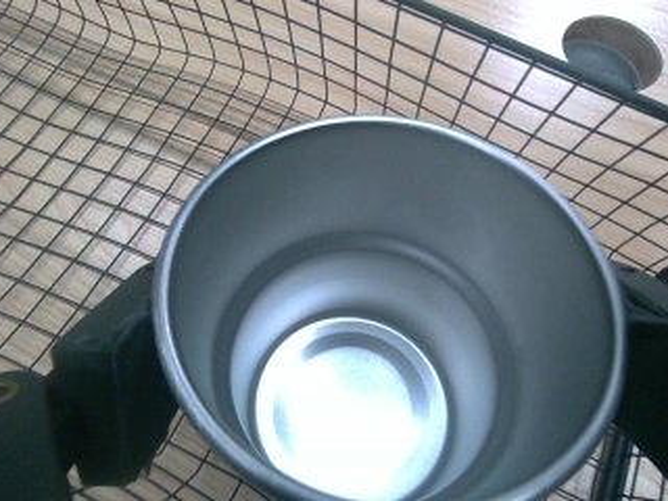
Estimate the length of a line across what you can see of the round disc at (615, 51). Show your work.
True span ≈ 5.2 cm
Edges: (567, 27), (660, 74)
Span in the image = √((660 - 567)² + (74 - 27)²) = 104 px
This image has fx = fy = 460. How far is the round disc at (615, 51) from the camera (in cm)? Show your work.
Distance from the camera = focal length · true span / span in the image = 460 · 5.2 / 104 = 23.0 cm
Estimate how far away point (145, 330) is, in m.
0.069
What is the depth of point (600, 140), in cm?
20.5
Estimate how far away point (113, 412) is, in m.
0.064
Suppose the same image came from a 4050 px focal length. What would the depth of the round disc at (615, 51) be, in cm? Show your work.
Distance from the camera = focal length · true span / span in the image = 4050 · 5.2 / 104 = 202.5 cm
